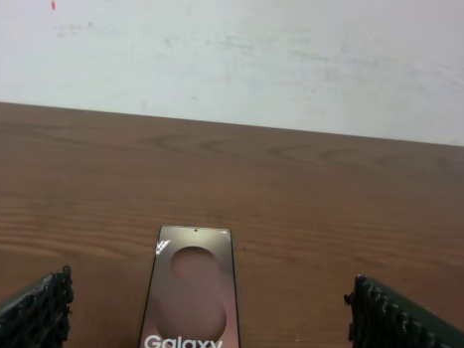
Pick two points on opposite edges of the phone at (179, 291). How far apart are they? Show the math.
Actual span ≈ 7.6 cm
Endpoints: (148, 291), (235, 291)
Span in pixels = 235 − 148 = 87 px
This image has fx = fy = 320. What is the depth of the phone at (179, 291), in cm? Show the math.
Depth = focal length × actual span ÷ span in pixels = 320 × 7.6 ÷ 87 = 28.0 cm
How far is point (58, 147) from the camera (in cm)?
46.3
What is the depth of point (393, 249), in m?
0.38
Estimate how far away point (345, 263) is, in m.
0.35
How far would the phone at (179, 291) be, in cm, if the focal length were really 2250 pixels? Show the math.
Depth = focal length × actual span ÷ span in pixels = 2250 × 7.6 ÷ 87 = 196.6 cm
